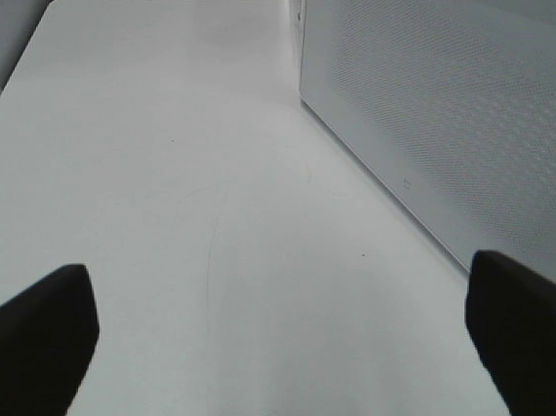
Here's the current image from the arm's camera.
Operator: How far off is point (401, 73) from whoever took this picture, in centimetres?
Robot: 39.0 centimetres.
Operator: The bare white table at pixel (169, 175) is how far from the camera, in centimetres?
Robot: 48.9 centimetres.
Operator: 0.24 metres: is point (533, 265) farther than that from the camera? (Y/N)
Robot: Y.
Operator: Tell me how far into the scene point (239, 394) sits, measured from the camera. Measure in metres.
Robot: 0.353 metres.
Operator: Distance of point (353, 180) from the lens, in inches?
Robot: 19.2 inches.
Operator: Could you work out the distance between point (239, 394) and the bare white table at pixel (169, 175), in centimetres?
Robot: 23.0 centimetres.
